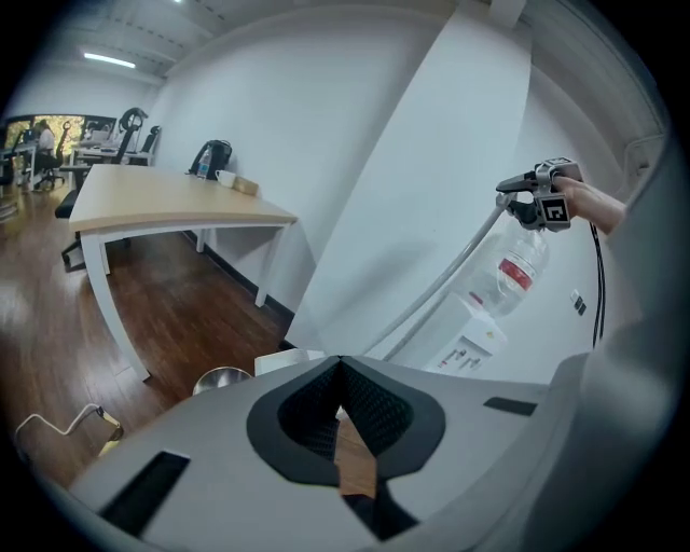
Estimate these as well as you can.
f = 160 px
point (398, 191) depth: 593 millimeters.
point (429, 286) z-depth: 650 millimeters.
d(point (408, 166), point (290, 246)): 839 millimeters.
